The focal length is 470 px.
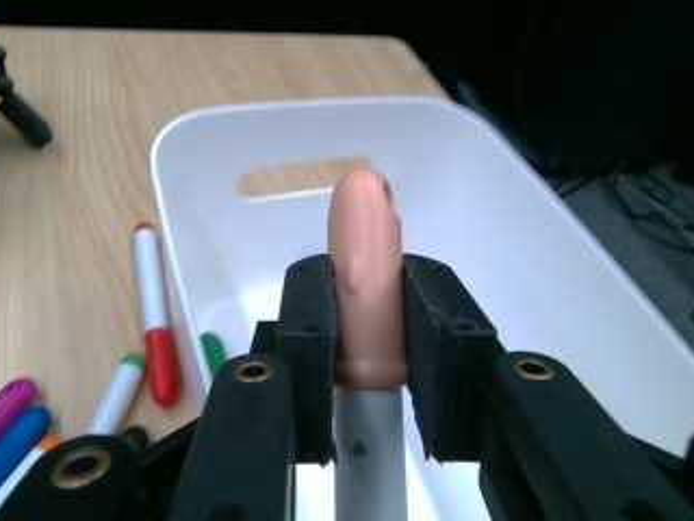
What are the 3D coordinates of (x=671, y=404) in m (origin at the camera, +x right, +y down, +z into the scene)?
(0.137, 0.061, 0.204)

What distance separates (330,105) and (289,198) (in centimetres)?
6.3

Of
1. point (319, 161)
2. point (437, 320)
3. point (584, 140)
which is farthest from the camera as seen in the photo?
point (584, 140)

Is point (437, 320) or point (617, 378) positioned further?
point (617, 378)

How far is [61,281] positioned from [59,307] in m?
0.020

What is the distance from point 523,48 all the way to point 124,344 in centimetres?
145.5

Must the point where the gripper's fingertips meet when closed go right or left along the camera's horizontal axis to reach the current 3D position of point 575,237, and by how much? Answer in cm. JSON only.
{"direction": "right", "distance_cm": 10.4}

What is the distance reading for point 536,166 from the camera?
162.7 cm

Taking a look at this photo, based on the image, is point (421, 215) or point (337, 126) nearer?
point (337, 126)

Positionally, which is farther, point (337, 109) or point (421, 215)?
point (421, 215)

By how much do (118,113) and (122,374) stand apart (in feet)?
0.829

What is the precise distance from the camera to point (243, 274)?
12.19 inches

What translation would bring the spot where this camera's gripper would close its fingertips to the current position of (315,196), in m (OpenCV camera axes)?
(-0.023, -0.045, 0.172)

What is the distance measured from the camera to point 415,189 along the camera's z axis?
0.987 ft

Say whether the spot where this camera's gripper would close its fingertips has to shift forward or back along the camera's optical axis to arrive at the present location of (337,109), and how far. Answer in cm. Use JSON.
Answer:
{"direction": "forward", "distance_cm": 12.6}

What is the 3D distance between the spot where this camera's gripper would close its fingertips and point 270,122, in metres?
0.141

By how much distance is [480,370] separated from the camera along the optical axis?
0.240 ft

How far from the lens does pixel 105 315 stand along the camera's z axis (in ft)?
0.960

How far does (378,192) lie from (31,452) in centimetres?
23.1

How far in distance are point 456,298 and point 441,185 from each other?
0.217 meters

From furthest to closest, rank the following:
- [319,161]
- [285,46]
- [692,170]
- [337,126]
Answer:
[692,170], [285,46], [319,161], [337,126]

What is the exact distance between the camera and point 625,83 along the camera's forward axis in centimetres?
135.3

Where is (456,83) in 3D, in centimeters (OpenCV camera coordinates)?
(34.6, -56.2, 150.9)

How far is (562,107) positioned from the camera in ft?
4.807

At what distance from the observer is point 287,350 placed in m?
0.070

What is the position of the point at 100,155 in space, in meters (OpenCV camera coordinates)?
(-0.199, -0.085, 0.371)

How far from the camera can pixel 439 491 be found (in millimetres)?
276
